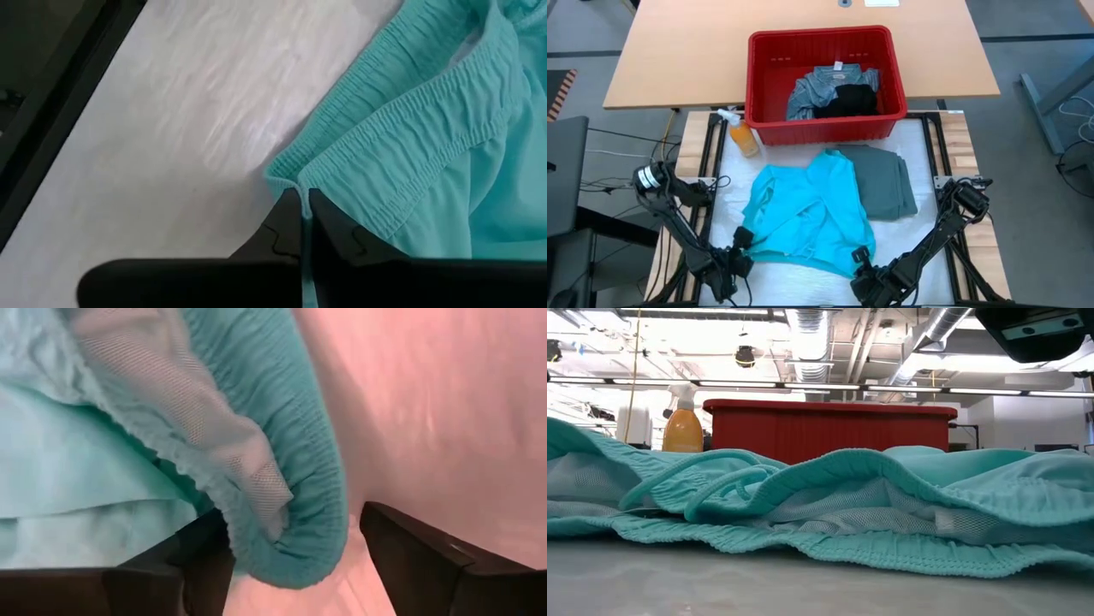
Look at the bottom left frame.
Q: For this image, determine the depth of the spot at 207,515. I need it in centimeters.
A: 8.8 centimeters.
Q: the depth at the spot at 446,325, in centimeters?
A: 8.3 centimeters or so.
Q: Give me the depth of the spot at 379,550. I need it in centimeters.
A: Approximately 9.1 centimeters.
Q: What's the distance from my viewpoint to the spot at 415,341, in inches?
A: Approximately 3.4 inches.
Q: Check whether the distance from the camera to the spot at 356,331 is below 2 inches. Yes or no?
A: No.
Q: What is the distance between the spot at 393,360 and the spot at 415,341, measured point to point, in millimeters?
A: My estimate is 8 millimeters.
